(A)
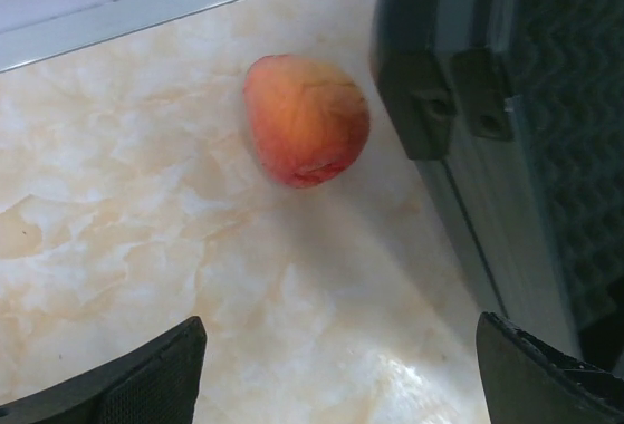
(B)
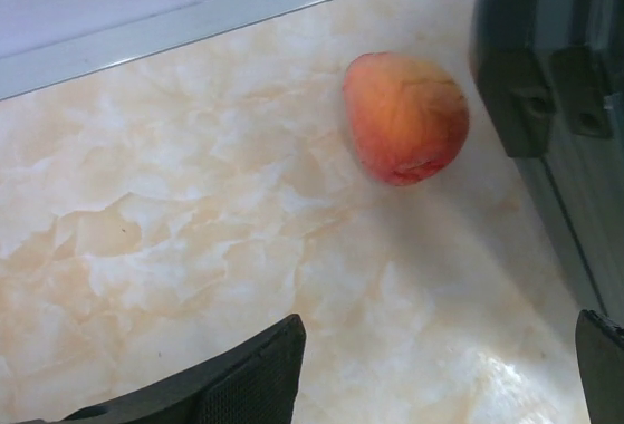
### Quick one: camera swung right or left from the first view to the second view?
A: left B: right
A

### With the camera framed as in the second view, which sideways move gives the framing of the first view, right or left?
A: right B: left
A

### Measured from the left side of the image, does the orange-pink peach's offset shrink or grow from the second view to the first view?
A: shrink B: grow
A

